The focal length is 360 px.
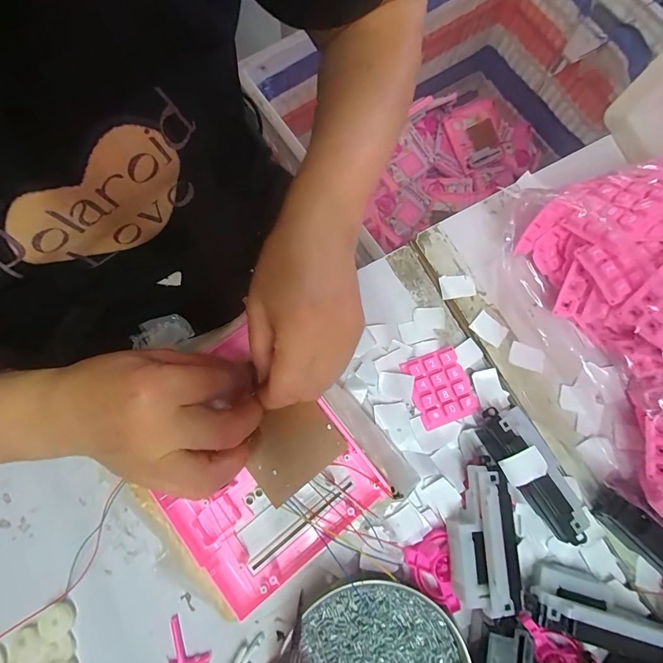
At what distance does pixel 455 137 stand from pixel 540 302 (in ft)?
2.857

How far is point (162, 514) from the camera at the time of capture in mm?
252

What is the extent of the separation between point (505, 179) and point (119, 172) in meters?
1.120

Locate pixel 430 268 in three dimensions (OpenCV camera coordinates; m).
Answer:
(0.090, -0.057, 0.329)

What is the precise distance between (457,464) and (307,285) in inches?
7.85

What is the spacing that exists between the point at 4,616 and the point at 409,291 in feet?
1.363

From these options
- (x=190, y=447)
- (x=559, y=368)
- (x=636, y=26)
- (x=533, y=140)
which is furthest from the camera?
(x=533, y=140)

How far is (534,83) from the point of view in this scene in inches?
40.65

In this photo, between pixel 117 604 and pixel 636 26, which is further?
pixel 636 26

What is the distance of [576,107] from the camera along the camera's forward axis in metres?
0.967

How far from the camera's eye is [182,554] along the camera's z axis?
24.8cm

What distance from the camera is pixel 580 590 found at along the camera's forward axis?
273 millimetres

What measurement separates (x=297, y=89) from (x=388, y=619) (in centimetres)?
93.9

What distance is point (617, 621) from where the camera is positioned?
0.255 metres

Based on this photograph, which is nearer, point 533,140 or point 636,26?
point 636,26

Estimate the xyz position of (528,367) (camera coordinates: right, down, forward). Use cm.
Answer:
(17.0, 3.1, 31.2)

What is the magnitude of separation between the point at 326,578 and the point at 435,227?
0.311 m

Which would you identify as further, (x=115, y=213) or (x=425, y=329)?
(x=425, y=329)

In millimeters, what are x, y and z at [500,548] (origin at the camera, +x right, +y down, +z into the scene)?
(118, 151, 252)

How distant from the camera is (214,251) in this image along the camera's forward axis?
0.428 metres

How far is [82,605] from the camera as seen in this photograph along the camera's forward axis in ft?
0.900

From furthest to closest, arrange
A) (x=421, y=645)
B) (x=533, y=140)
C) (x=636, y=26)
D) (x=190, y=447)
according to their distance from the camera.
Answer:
1. (x=533, y=140)
2. (x=636, y=26)
3. (x=421, y=645)
4. (x=190, y=447)

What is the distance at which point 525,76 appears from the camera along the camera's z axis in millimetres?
1043
